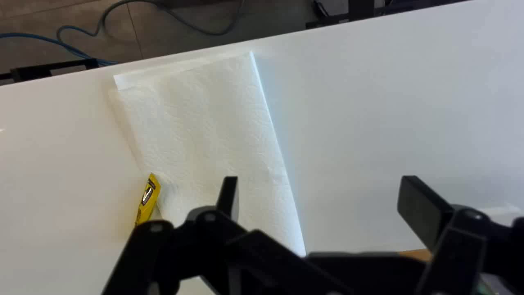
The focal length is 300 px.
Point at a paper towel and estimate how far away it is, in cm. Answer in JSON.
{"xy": [193, 117], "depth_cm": 34.3}
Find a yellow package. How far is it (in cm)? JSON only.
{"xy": [150, 197], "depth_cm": 37.7}
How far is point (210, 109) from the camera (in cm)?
33.8
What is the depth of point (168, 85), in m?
0.33
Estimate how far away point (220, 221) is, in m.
0.11
